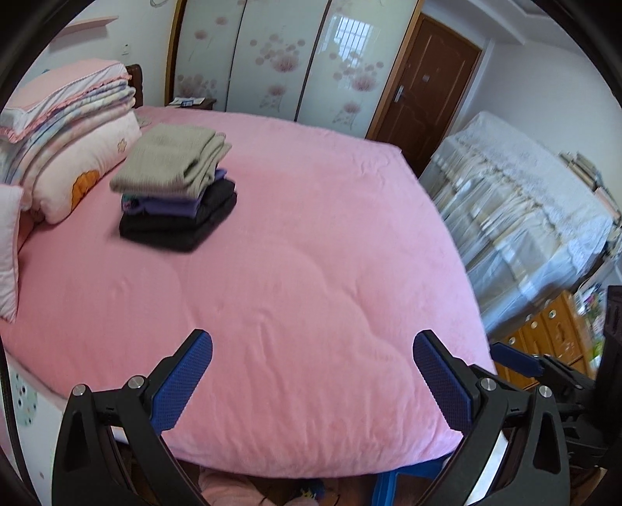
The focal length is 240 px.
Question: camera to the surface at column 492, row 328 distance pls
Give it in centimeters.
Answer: 106.0 centimeters

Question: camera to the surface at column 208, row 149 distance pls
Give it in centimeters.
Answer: 53.3 centimeters

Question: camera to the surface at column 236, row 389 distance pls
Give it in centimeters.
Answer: 39.9 centimeters

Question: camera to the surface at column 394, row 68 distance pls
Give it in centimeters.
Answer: 151.1 centimeters

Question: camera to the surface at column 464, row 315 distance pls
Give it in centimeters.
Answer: 66.4 centimeters

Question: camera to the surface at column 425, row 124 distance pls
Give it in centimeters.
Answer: 242.0 centimeters

